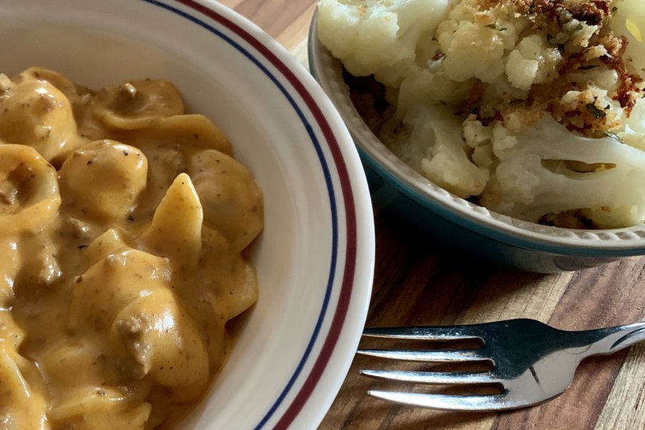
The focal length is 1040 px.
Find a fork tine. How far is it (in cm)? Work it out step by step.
Position in the image: (451, 400)
Edge pixels: (368, 392), (531, 404)
Apparent size = √((531 − 368)² + (404 − 392)²) = 163 px
Physical size ≈ 4.8 cm
Distance = focal length × physical size / apparent size = 1040 × 4.8 / 163 = 30.6 cm
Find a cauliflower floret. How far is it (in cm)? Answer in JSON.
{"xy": [381, 26], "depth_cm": 33.3}
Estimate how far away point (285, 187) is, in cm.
30.9
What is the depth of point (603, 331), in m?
0.32
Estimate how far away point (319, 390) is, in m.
0.26
